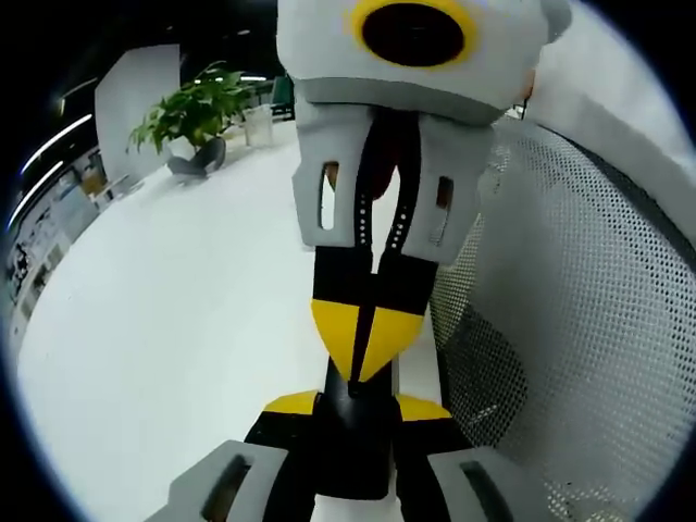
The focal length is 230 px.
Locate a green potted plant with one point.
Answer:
[196,108]

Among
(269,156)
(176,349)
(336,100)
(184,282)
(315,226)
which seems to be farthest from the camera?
(269,156)

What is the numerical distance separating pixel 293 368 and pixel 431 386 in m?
0.091

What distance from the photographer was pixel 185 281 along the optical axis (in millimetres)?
194

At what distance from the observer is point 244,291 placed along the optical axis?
186 mm

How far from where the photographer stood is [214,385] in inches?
4.93

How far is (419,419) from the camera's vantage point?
0.079 metres

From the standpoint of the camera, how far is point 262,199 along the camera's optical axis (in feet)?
1.034

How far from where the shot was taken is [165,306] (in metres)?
0.169

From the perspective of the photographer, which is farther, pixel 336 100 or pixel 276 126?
pixel 276 126

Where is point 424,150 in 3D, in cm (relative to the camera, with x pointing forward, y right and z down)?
(7.7, 2.5, -5.0)

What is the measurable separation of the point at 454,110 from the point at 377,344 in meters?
0.108

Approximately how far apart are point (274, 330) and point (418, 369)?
4.18 inches

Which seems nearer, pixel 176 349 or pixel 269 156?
pixel 176 349

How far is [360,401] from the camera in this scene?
0.108 meters

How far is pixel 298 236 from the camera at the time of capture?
0.797 feet

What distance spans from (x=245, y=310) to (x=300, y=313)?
0.161 feet

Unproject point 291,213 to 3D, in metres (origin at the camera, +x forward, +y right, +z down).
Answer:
(0.280, -0.088, -0.084)
